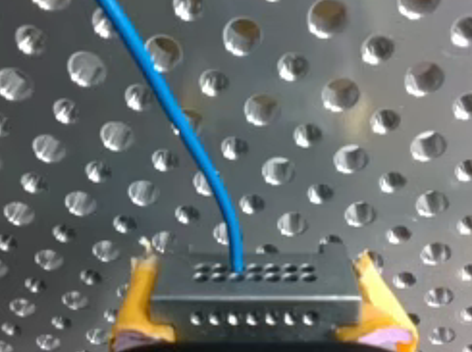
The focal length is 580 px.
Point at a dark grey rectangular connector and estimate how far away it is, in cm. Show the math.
Location: (291, 299)
Endpoints: (152, 299), (356, 292)
Size in pixels = sqrt((356 - 152)^2 + (299 - 292)^2) = 204 px
True size: about 4.0 cm
Depth = focal length * true size / size in pixels = 580 * 4.0 / 204 = 11.4 cm
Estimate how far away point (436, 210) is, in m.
0.168
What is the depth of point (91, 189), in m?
0.169
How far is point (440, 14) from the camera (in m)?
0.131
